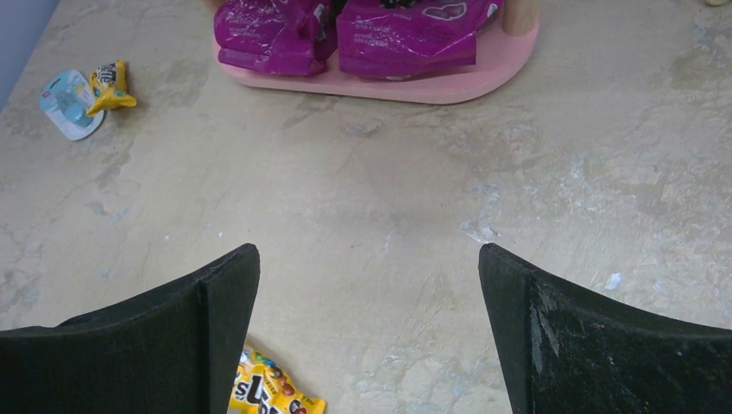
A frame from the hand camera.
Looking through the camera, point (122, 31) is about 0.592 m away.
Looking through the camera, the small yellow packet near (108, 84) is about 0.488 m away.
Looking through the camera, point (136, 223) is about 0.443 m away.
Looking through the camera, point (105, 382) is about 0.064 m away.
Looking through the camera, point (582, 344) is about 0.077 m away.
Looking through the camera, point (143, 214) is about 0.445 m away.
